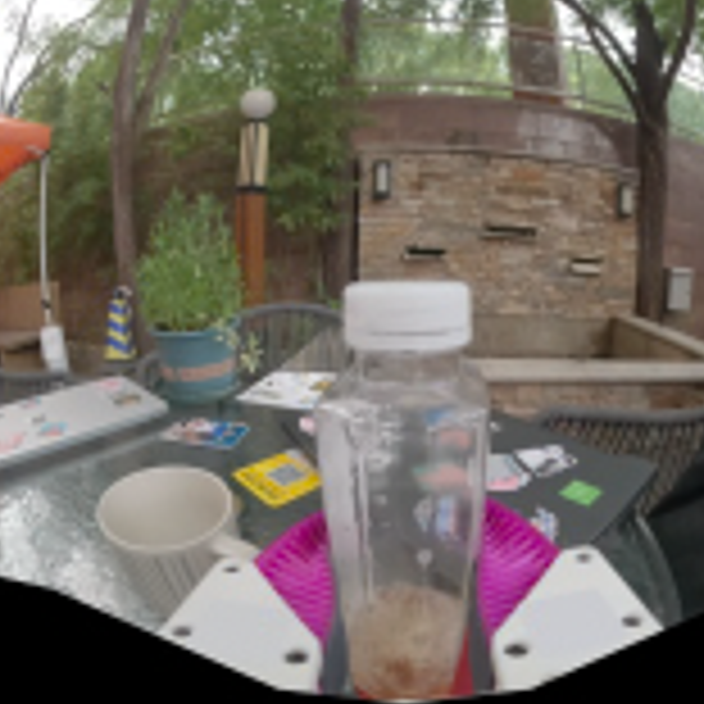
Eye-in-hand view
What's the depth of the brick wall at <510, 211> in this frame?
(A) 3.04 m
(B) 1.89 m
(A)
I want to know how far the teal pot at <197, 365> is from the camera.
(A) 0.30 m
(B) 0.62 m
(C) 0.15 m
(B)
Looking at this photo, what's the depth of the pale round ceramic cup at <165, 529>?
(A) 0.26 m
(B) 0.13 m
(C) 0.07 m
(D) 0.04 m
(A)
Is the spot at pixel <143, 270> or the spot at pixel <497, 188> the nearer one?
(A) the spot at pixel <497, 188>
(B) the spot at pixel <143, 270>
(B)
how far away is the spot at pixel <629, 374> from the camera in this shot
(A) 1.54 m
(B) 0.83 m
(A)
please estimate depth for the spot at pixel <692, 356>
(A) 1.81 m
(B) 3.50 m
(A)
In this picture, how far from the camera is the spot at pixel <542, 161>?
(A) 0.82 m
(B) 1.25 m
(C) 1.90 m
(D) 2.88 m
(D)
